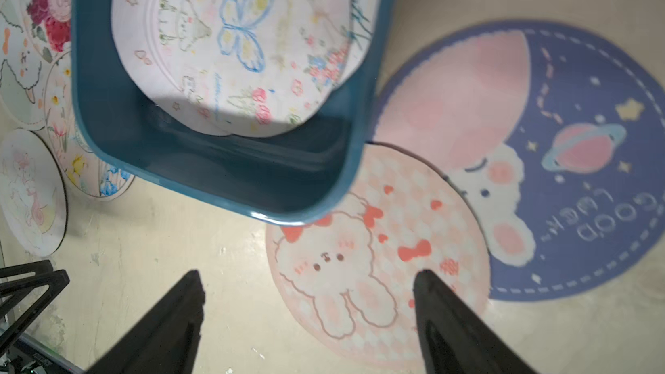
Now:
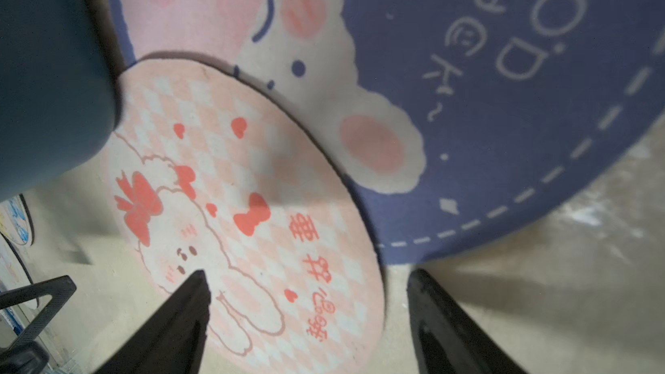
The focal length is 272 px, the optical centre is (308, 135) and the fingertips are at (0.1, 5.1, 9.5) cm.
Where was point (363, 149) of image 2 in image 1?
[503, 240]
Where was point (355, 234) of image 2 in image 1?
[482, 279]
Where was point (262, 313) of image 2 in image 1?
[379, 311]
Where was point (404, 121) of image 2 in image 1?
[529, 236]
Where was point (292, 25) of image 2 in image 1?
[491, 175]
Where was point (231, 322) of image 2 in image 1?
[343, 313]
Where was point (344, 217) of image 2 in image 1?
[480, 269]
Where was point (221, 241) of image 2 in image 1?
[375, 258]
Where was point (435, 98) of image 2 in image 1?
[547, 232]
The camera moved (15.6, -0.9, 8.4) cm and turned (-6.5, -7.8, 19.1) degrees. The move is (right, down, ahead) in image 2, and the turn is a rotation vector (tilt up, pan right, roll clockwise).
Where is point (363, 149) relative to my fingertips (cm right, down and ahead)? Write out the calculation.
Match in image 1: (503, 240)
Lens distortion: small
Without the rotation = (503, 240) rotated by (6.5, 7.8, -19.1) degrees = (581, 135)
Shift in x = 581 - 363 = 218 px
Pixels from centre = 581 - 308 = 273 px
Depth = (focal length * move right - pixels from centre * move ahead) / shift = (272 * 15.6 - 273 * 8.4) / 218 = (4243.2 - 2293.2) / 218 = 1950 / 218 = 8.9 cm
Right of the camera = (x - centre x) * depth / focal length = (363 - 308) * 8.9 / 272 = 1.8 cm
Down from the camera = (y - centre y) * depth / focal length = (149 - 135) * 8.9 / 272 = 0.5 cm
Offset = (right, down, depth) - fingertips = (1.8, 0.5, 8.9) - (0.1, 5.1, 9.5) = (1.7, -4.6, -0.6) cm
Between the fingers? no
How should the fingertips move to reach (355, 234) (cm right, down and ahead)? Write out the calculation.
Match in image 1: (482, 279)
Lens distortion: small
Without the rotation = (482, 279) rotated by (6.5, 7.8, -19.1) degrees = (567, 182)
Shift in x = 567 - 355 = 212 px
Pixels from centre = 567 - 308 = 259 px
Depth = (focal length * move right - pixels from centre * move ahead) / shift = (272 * 15.6 - 259 * 8.4) / 212 = (4243.2 - 2175.6) / 212 = 2067.6 / 212 = 9.8 cm
Right of the camera ~ 1.7 cm
Down from the camera ~ 3.3 cm
Offset = (right, down, depth) - fingertips = (1.7, 3.3, 9.8) - (0.1, 5.1, 9.5) = (1.6, -1.8, 0.3) cm
Between the fingers? maybe
